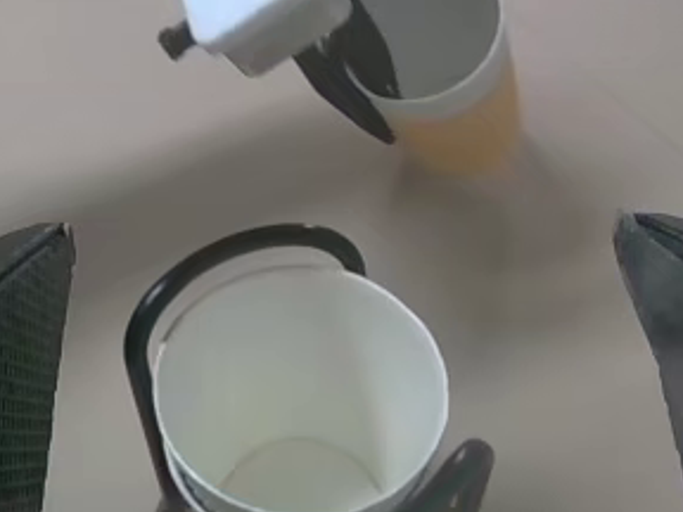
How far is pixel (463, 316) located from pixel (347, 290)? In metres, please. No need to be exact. About 0.13m apart.
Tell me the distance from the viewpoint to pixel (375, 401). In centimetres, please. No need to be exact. Approximately 29cm.
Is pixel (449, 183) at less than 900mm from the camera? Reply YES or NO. YES
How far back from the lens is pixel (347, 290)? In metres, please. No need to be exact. Approximately 0.26m.
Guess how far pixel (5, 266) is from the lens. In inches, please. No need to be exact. 3in from the camera.
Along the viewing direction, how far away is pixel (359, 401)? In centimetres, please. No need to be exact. The depth is 29cm.
